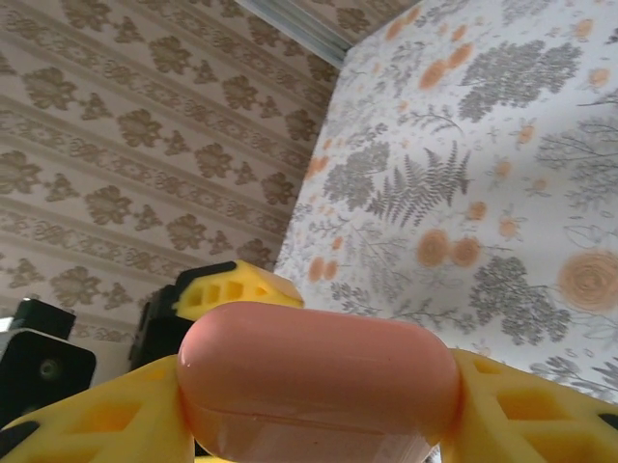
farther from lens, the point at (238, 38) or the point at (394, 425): the point at (238, 38)
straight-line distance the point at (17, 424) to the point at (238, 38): 30.3 inches
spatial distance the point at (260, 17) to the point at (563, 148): 24.9 inches
